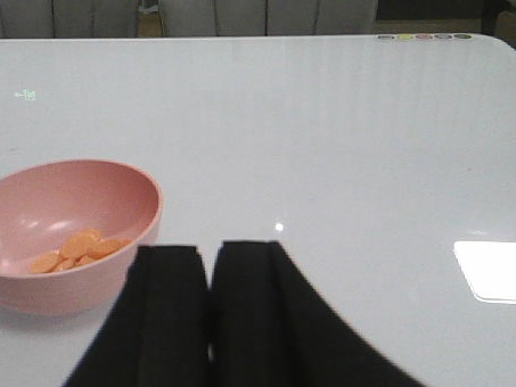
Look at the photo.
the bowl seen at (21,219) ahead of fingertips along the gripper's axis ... 10.3 inches
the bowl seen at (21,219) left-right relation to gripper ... left
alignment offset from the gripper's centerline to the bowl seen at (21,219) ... left by 5.2 inches, down by 5.2 inches
